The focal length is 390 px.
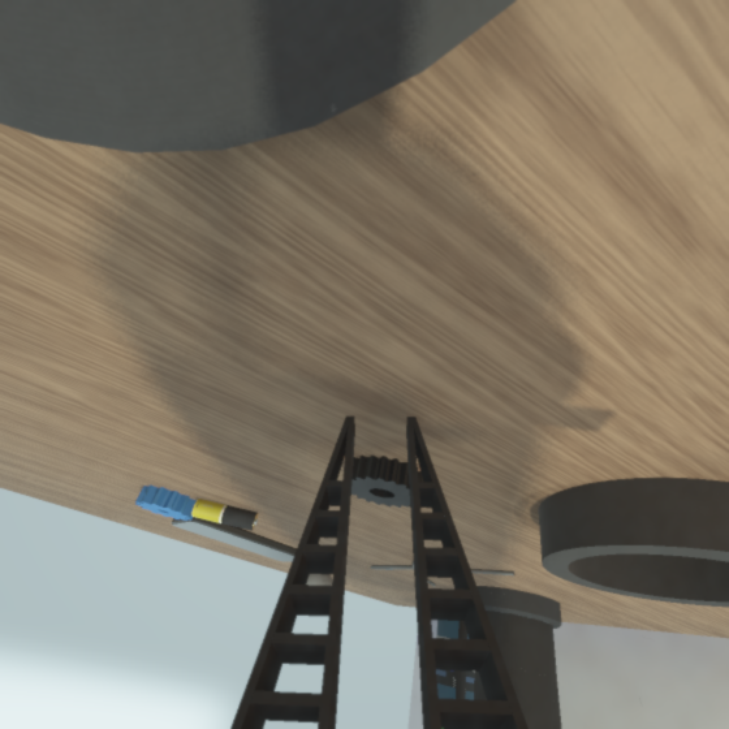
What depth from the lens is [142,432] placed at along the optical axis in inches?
8.46

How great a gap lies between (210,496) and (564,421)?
276 millimetres

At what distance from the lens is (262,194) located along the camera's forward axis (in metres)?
0.080

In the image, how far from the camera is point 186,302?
113 millimetres

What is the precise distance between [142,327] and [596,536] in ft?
0.589

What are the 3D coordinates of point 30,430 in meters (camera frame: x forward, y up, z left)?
(0.255, -0.043, 0.221)

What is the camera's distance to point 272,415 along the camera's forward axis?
164 mm

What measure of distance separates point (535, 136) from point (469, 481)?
15.0 cm

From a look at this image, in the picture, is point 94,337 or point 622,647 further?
point 622,647

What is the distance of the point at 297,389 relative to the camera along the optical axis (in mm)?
142

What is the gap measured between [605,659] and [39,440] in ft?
2.140

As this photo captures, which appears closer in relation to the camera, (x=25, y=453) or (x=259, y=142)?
(x=259, y=142)

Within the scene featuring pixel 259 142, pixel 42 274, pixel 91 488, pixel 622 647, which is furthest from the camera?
pixel 622 647

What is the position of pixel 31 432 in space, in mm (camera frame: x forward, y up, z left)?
(259, -46, 224)

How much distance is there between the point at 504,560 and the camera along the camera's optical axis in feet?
0.942

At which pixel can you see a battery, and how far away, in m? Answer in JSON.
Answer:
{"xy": [225, 514], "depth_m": 0.309}

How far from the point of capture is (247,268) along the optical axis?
0.097 meters

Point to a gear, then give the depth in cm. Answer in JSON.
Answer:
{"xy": [384, 478], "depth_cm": 17.1}

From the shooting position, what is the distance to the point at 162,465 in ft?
0.856

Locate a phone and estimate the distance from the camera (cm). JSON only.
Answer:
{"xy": [238, 538], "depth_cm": 39.6}
